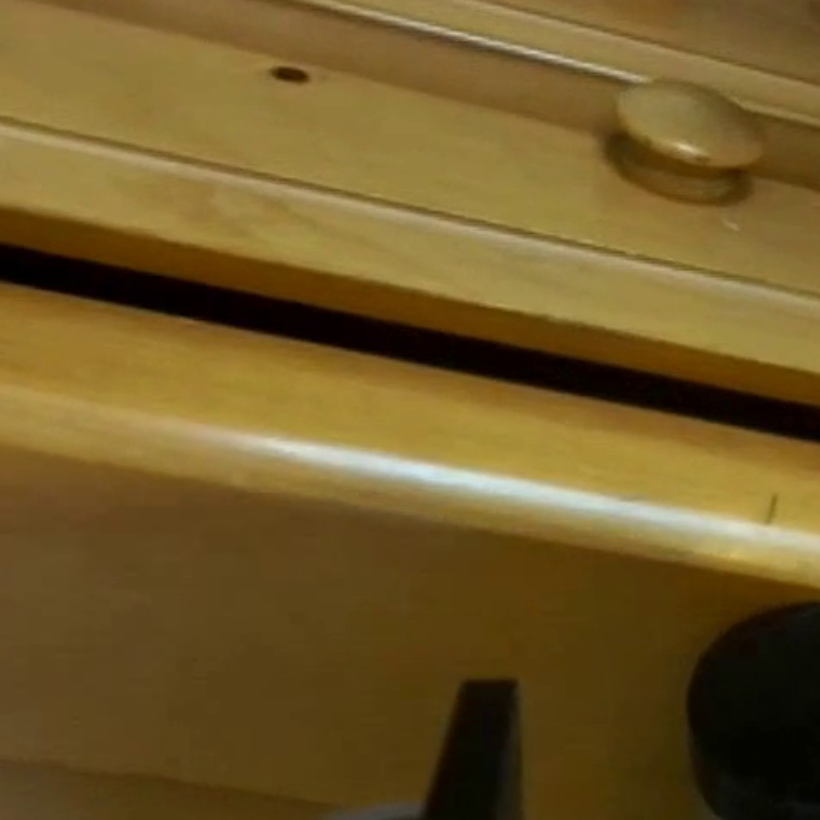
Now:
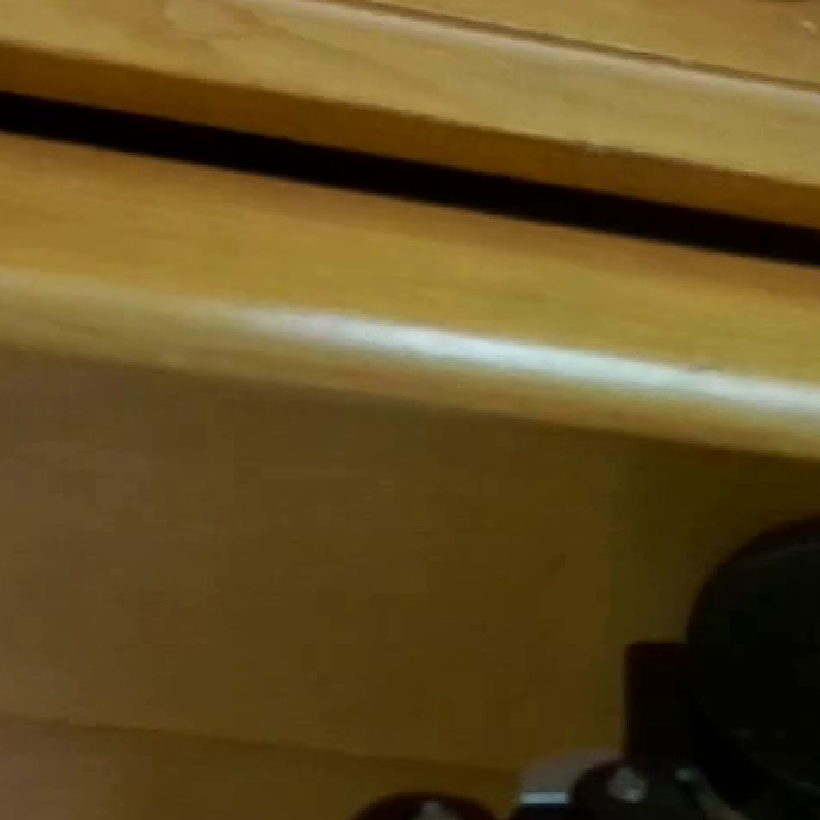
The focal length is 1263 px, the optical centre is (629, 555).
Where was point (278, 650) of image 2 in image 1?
[287, 711]
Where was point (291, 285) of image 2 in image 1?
[325, 426]
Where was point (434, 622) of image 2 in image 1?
[415, 691]
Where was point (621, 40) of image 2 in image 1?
[578, 234]
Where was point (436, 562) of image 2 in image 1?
[421, 641]
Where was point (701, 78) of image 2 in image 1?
[644, 267]
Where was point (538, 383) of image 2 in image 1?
[507, 504]
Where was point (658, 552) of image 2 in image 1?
[594, 638]
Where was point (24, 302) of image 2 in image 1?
[126, 432]
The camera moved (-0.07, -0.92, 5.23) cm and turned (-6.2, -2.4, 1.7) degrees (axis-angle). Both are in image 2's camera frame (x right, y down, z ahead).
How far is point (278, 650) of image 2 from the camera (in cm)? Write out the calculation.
In image 1: (287, 711)
Lens distortion: small
Corrected for the turn = (287, 711) rotated by (6.2, 2.4, -1.7) degrees = (348, 582)
Parallax in x = 348 − 278 = 70 px
Pixels from centre = 348 − 629 = -281 px
Depth = (focal length × move right − pixels from centre × move ahead) ÷ parallax = (1263 × (-0.07) − (-281) × 5.23) ÷ 70 = (-88.41 − (-1469.63)) ÷ 70 = 1381.22 ÷ 70 = 19.7 cm
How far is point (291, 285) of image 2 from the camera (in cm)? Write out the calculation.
In image 1: (325, 426)
Lens distortion: small
Corrected for the turn = (325, 426) rotated by (6.2, 2.4, -1.7) degrees = (370, 296)
Parallax in x = 370 − 291 = 79 px
Pixels from centre = 370 − 629 = -259 px
Depth = (focal length × move right − pixels from centre × move ahead) ÷ parallax = (1263 × (-0.07) − (-259) × 5.23) ÷ 79 = (-88.41 − (-1354.57)) ÷ 79 = 1266.16 ÷ 79 = 16.0 cm
